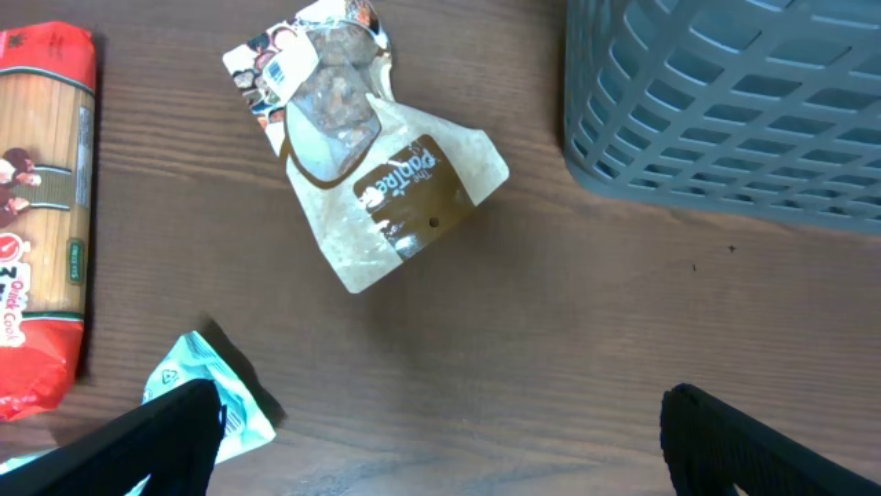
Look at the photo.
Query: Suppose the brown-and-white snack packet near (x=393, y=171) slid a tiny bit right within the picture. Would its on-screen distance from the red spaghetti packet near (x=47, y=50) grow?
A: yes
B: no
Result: A: yes
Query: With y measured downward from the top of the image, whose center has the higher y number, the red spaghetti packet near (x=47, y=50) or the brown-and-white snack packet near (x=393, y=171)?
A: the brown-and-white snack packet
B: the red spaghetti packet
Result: A: the brown-and-white snack packet
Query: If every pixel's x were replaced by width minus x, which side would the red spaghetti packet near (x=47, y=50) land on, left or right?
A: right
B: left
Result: A: right
